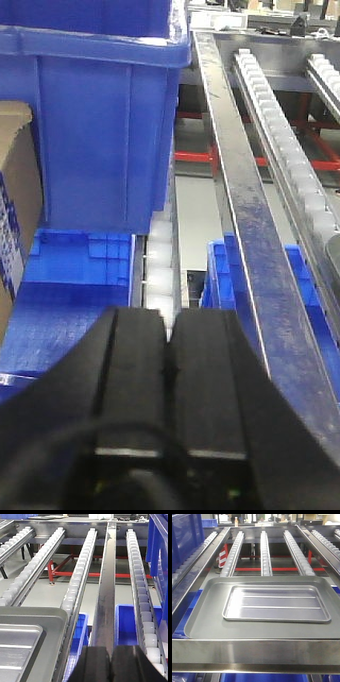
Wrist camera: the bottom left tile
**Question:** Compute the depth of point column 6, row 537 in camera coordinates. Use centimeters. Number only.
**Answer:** 99.1

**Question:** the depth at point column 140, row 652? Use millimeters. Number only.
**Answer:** 102

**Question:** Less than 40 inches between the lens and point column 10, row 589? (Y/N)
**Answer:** Y

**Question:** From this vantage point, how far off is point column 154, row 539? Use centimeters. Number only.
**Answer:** 52.1

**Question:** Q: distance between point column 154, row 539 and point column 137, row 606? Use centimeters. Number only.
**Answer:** 16.5

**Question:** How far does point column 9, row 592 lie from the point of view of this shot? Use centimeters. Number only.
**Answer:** 57.4

